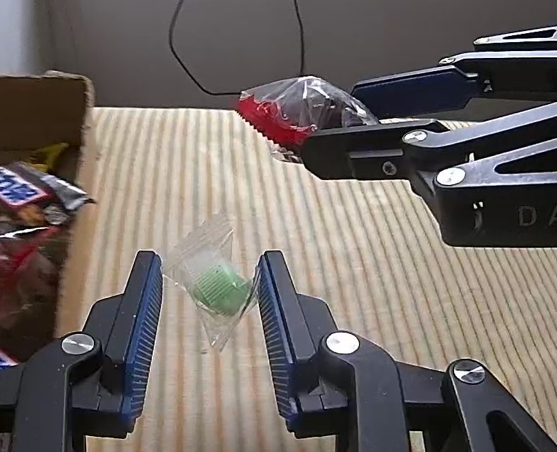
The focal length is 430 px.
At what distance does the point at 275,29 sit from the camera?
1.929ft

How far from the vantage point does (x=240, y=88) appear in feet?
2.132

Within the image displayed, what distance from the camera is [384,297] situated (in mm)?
253

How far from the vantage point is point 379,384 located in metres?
0.074

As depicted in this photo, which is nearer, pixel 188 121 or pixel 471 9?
pixel 188 121

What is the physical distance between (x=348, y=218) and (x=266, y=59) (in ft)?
1.393

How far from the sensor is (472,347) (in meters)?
0.236

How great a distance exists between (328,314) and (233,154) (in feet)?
0.761

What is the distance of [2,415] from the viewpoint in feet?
0.200

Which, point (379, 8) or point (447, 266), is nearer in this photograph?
point (447, 266)

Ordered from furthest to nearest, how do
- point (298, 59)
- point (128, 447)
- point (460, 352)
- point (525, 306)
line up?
point (298, 59) → point (525, 306) → point (460, 352) → point (128, 447)

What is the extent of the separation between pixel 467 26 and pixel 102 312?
741 mm

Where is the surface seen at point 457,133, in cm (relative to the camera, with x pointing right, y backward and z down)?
(5.2, -11.3, -2.4)

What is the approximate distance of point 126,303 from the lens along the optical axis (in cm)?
9.4

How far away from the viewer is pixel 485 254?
0.946 feet

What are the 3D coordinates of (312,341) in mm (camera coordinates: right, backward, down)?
(8, -88, 24)

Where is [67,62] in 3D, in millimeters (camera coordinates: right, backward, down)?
(-324, -565, -249)

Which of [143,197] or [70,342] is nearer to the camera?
[70,342]

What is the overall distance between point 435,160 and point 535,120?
0.106ft

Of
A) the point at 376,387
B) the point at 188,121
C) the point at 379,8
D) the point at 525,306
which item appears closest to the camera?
the point at 376,387

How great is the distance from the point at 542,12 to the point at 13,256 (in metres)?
0.870

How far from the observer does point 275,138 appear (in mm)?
167

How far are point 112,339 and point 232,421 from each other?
12.9cm
